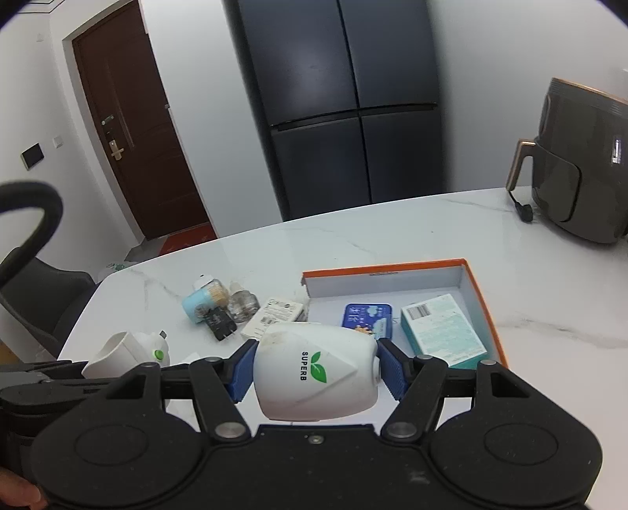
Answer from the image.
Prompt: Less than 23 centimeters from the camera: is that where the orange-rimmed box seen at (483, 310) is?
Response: no

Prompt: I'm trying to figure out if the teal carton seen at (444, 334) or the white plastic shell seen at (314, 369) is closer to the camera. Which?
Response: the white plastic shell

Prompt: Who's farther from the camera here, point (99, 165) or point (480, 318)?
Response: point (99, 165)

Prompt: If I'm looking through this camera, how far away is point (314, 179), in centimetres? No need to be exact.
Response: 132 centimeters

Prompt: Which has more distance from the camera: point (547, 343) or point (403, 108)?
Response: point (403, 108)

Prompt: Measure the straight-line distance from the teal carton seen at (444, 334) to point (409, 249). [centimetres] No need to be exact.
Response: 21 centimeters

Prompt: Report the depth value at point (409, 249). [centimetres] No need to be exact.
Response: 48 centimeters

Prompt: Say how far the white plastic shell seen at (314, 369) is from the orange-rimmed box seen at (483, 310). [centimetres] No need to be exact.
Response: 27 centimeters

